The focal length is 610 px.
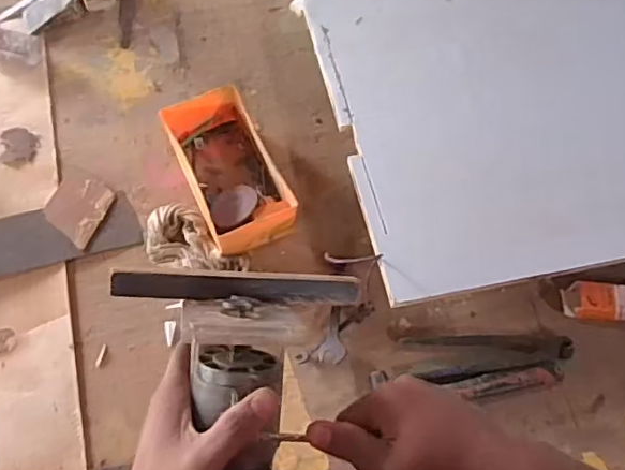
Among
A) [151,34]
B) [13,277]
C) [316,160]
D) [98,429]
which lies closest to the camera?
[98,429]

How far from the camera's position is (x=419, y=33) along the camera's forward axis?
1.013 metres

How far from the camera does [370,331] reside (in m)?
0.835

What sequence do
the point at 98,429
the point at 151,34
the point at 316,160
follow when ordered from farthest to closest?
the point at 151,34
the point at 316,160
the point at 98,429

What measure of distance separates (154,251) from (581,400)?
60.1 cm

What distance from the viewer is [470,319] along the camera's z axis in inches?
33.99

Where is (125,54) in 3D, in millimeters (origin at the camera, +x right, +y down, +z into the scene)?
(-324, -314, 1044)

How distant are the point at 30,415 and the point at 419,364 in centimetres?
50.9

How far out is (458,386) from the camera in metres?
0.790

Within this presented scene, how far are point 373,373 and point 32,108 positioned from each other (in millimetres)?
696

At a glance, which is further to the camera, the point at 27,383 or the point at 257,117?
the point at 257,117

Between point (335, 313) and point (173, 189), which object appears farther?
point (173, 189)

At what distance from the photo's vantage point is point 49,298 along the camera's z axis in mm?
848

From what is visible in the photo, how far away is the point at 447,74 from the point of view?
96.9cm

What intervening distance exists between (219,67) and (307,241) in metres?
0.371

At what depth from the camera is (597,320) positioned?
83.8cm

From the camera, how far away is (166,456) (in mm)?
419

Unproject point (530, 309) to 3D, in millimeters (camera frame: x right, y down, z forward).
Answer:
(297, 102, 866)

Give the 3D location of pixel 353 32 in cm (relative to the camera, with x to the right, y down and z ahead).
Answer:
(6.6, -33.0, 100.4)

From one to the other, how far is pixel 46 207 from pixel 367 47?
56.4 centimetres

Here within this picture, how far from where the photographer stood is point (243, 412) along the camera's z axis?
0.417 metres

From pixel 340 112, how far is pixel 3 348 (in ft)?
1.910

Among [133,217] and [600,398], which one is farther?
[133,217]
